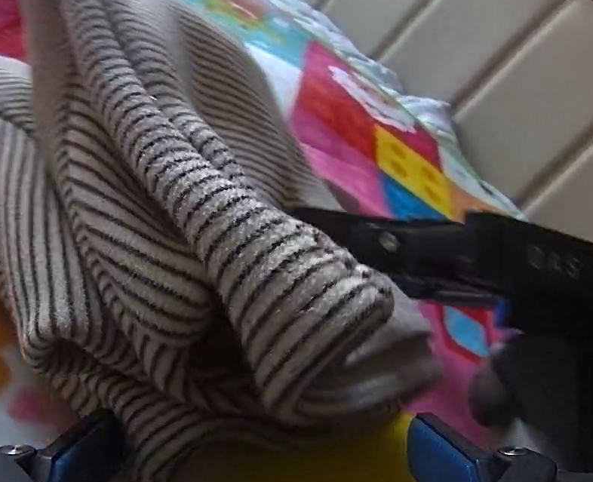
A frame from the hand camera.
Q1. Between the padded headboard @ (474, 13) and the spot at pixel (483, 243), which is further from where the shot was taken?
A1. The padded headboard @ (474, 13)

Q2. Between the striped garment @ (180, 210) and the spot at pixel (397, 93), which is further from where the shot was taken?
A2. The spot at pixel (397, 93)

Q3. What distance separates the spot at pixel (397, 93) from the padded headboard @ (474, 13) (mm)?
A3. About 213 mm

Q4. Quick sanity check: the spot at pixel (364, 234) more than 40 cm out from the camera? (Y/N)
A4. N

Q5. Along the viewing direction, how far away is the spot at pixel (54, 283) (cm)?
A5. About 13.0 cm

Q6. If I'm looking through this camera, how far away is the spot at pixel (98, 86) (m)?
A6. About 0.125 m

